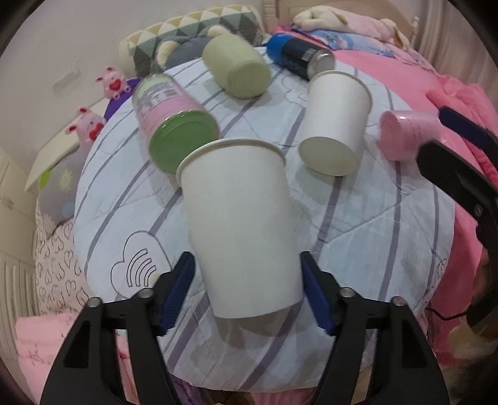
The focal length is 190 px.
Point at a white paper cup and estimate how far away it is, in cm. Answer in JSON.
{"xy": [234, 182], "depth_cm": 9.0}
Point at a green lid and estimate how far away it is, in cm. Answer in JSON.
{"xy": [184, 132], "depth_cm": 13.7}
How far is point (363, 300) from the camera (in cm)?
6.5
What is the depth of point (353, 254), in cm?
12.7
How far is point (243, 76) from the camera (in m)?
0.191
